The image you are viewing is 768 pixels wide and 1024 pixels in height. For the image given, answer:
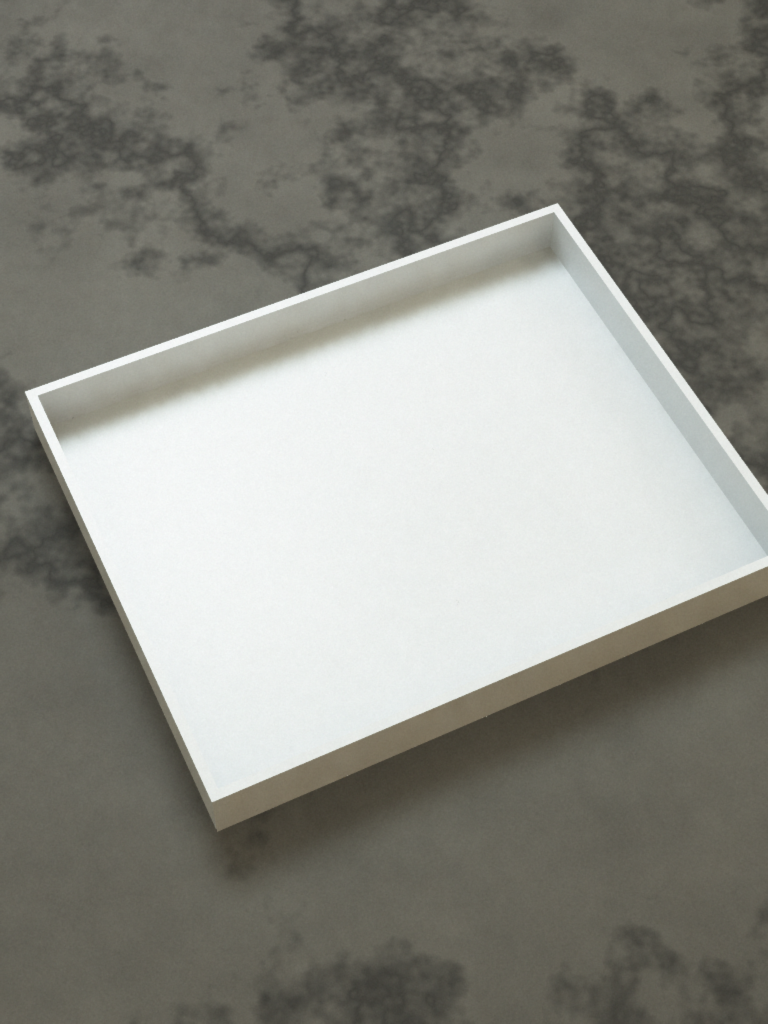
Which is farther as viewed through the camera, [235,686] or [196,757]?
[235,686]

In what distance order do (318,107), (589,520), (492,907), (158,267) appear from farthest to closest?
(318,107)
(158,267)
(589,520)
(492,907)

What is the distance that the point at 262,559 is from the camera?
0.633 metres

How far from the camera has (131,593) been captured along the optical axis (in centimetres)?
62.5

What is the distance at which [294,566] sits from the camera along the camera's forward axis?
631 millimetres

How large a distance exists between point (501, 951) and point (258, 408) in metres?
0.228

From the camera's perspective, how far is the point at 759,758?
0.594m

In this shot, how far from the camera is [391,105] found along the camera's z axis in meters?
0.767

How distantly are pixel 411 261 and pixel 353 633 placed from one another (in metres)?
0.158

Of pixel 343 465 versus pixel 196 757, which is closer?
pixel 196 757

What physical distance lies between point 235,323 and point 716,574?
0.664 ft

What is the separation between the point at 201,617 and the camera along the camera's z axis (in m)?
0.619

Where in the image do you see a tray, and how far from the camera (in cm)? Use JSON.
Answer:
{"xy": [399, 506], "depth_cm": 64.6}

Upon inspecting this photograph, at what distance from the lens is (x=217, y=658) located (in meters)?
0.610

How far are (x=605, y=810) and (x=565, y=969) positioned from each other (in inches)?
2.22

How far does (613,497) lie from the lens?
2.129 feet

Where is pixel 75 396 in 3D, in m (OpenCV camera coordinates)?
(-0.115, -0.043, 0.658)

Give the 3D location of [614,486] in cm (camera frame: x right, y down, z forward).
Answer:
(8.5, -0.9, 65.2)
